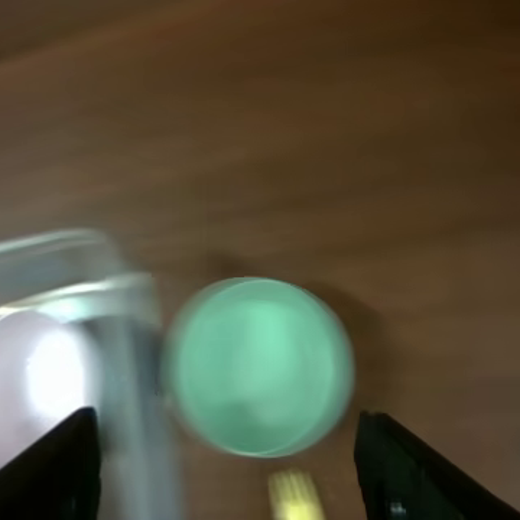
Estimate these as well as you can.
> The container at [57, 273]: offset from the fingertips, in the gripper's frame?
Left: 14.8 cm, down: 9.5 cm, forward: 26.2 cm.
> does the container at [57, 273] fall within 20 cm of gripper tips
No.
